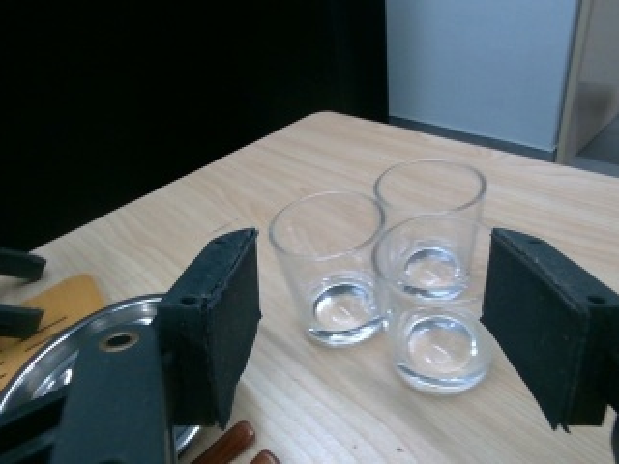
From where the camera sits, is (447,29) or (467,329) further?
(447,29)

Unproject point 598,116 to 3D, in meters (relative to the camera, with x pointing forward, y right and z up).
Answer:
(1.528, 1.108, 0.441)

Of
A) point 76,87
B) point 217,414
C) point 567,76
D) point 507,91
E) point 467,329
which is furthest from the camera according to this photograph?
point 507,91

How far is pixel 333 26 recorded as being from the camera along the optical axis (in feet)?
4.79

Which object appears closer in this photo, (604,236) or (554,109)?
(604,236)

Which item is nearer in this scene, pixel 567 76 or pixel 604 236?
pixel 604 236

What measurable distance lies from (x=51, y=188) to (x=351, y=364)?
1.21 meters

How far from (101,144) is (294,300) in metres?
1.17

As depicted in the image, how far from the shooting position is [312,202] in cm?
29.3

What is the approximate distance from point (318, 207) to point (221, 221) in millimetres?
184

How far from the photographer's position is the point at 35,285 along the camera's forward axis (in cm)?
42.0

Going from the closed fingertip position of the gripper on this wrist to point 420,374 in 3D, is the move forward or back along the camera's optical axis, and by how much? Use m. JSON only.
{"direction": "forward", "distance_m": 0.132}

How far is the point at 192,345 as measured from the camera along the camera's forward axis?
0.07m

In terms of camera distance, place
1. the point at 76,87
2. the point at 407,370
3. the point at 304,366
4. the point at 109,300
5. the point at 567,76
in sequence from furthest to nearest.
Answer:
the point at 567,76 → the point at 76,87 → the point at 109,300 → the point at 304,366 → the point at 407,370

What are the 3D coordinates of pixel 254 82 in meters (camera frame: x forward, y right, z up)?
(1.518, -0.194, 0.536)

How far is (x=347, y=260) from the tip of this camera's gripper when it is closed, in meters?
0.13

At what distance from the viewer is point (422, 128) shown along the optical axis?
1785mm

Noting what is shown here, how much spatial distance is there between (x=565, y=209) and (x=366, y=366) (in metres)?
0.24

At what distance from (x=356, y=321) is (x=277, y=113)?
4.792ft

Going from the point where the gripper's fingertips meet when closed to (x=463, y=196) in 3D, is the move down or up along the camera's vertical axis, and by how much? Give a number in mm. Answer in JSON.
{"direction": "up", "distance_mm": 32}

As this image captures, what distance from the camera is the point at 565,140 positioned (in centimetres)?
139.7

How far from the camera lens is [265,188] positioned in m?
0.49

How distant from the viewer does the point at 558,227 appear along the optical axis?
343mm

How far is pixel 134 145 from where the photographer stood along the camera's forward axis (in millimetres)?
1318

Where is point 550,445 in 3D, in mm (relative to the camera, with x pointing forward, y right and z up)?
(209, 126, -112)

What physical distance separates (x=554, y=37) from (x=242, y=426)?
1480mm

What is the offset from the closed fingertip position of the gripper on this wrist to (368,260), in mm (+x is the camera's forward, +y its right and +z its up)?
(134, 19, -10)
